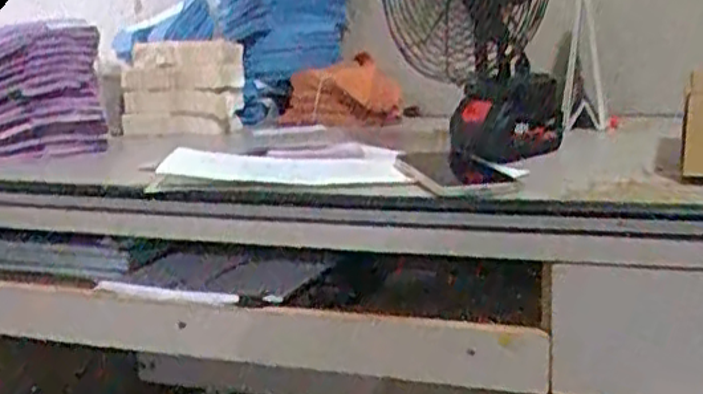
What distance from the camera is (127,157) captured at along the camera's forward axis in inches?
43.70

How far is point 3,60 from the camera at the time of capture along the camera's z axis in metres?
0.919

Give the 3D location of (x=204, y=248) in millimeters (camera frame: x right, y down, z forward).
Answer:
(-151, 53, 826)

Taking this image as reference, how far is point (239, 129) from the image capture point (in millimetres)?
1101

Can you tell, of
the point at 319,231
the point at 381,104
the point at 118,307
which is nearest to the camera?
the point at 319,231

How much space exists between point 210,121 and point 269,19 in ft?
0.550

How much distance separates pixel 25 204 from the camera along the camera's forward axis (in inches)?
35.72

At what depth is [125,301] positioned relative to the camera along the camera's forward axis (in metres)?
0.855

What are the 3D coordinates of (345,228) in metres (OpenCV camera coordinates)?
(-0.005, 0.029, 0.731)

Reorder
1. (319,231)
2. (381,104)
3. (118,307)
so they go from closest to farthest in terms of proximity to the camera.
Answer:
(319,231) → (118,307) → (381,104)

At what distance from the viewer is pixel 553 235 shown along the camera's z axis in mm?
666

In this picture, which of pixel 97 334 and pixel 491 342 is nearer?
pixel 491 342

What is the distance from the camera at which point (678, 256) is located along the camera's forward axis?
620 millimetres

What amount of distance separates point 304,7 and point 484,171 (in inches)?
15.92

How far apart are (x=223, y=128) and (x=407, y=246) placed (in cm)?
47.1

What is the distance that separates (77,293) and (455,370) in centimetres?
43.3

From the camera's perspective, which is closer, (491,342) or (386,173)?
(491,342)

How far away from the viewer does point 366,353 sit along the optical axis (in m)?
0.751

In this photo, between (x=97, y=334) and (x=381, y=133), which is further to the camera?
(x=381, y=133)

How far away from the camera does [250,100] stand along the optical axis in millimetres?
1156

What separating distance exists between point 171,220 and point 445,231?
31.2 centimetres

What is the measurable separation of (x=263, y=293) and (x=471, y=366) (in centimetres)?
21.8

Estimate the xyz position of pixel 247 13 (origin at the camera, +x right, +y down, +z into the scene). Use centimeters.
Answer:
(-14.7, -25.9, 113.7)
